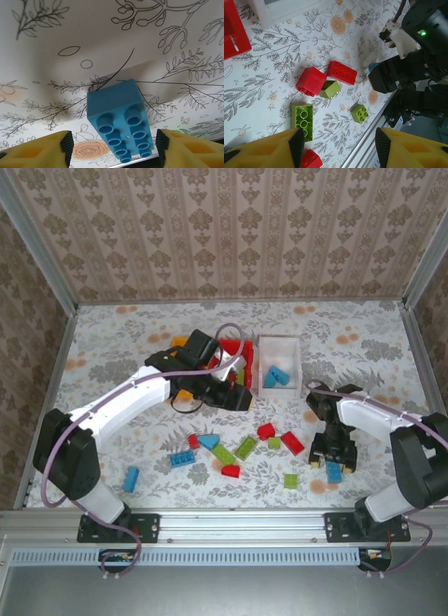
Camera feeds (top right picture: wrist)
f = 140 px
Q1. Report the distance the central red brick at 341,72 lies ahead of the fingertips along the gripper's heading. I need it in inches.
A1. 7.5

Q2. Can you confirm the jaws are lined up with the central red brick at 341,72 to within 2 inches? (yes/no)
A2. yes

